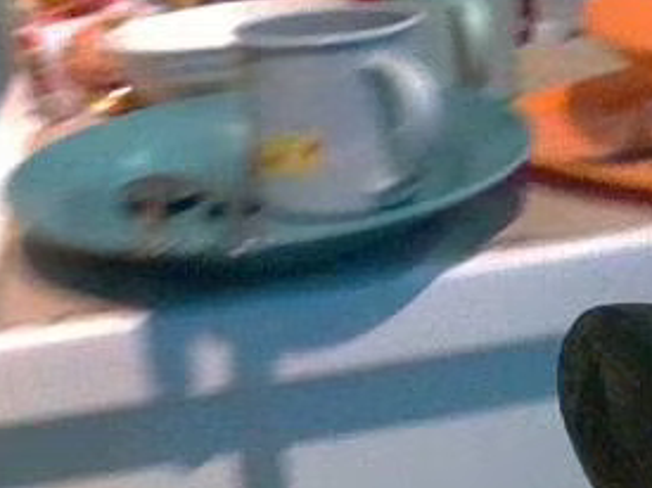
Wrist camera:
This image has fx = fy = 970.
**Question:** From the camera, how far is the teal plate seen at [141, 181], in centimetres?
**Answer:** 46.1cm.

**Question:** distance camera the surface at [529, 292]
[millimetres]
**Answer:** Roughly 378mm.

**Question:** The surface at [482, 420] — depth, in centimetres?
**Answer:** It's 41.4cm away.

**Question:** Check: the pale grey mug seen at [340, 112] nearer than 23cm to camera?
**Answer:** No

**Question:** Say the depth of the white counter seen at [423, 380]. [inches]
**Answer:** 15.7in.

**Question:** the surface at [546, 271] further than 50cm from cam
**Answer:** No

